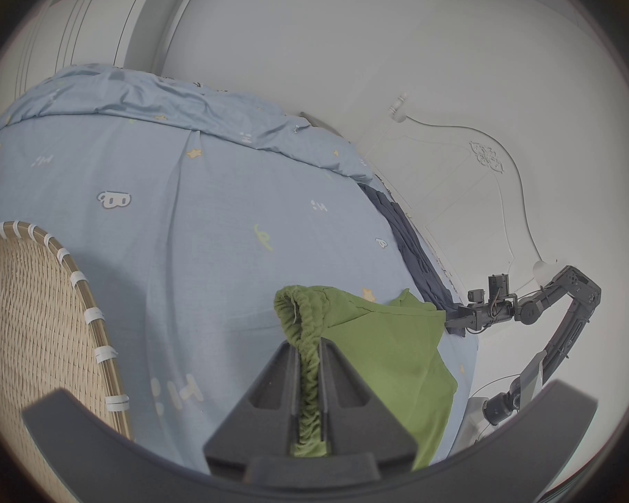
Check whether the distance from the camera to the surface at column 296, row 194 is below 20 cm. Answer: nope
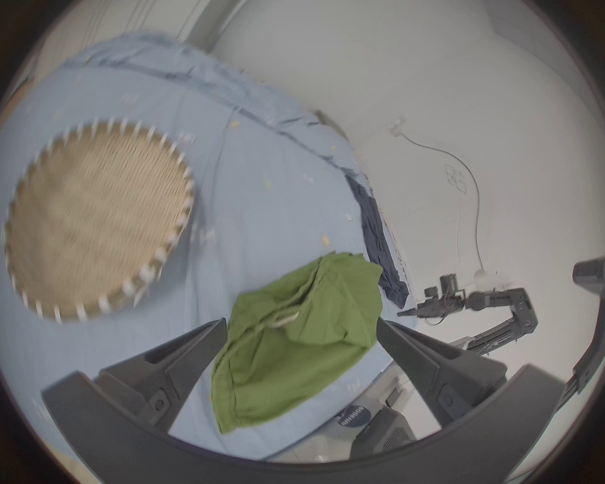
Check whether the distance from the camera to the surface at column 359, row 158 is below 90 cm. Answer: nope
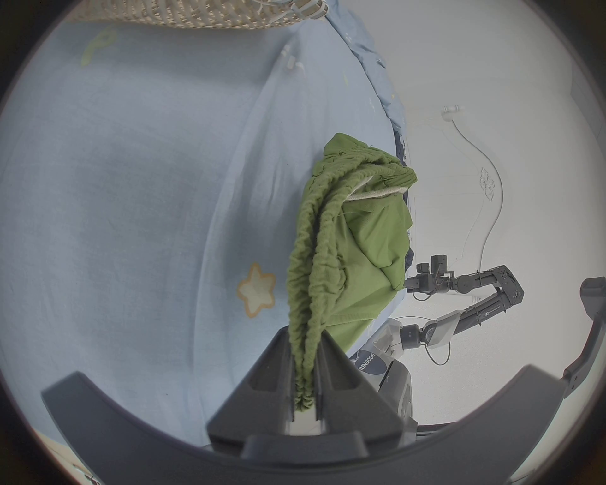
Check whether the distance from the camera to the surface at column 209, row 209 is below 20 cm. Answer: yep
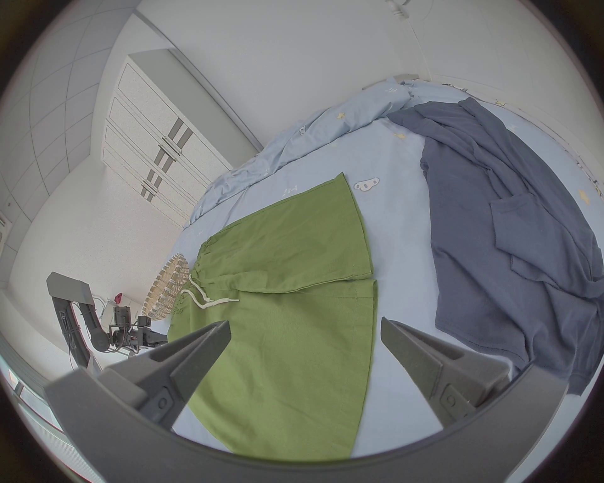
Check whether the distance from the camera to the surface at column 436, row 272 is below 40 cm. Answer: yep
